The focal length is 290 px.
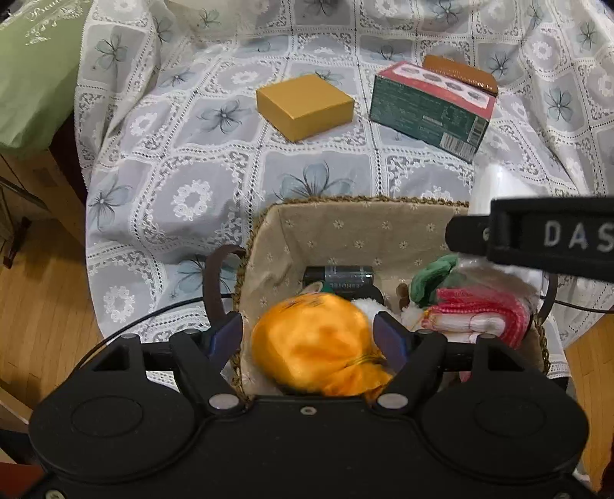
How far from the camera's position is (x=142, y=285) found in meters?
0.296

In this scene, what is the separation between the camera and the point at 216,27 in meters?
0.434

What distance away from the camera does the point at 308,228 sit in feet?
0.885

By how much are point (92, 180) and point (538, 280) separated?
0.456 m

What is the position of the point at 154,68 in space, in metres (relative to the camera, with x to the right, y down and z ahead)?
(-0.265, -0.311, 0.362)

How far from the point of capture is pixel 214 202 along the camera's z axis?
0.259 metres

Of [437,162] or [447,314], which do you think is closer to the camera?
[447,314]

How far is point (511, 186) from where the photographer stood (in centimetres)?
12.0

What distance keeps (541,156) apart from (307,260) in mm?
366

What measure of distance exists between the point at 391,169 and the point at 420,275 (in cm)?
11.0

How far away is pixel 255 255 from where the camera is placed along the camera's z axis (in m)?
0.226

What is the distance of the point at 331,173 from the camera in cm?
26.9

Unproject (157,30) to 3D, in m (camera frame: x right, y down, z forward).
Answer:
(-0.294, -0.424, 0.370)

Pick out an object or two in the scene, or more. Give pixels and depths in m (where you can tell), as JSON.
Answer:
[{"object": "orange satin pouch", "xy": [314, 345], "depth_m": 0.129}, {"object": "woven basket", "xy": [264, 245], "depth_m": 0.241}, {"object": "lace-patterned cloth", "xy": [184, 161]}, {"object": "dark cylindrical can", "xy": [337, 276], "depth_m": 0.282}]

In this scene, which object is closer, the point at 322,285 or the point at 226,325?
the point at 226,325

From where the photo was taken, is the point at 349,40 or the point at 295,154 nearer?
the point at 295,154

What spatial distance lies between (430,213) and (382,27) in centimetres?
41.3

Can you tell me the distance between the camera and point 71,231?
0.546 m
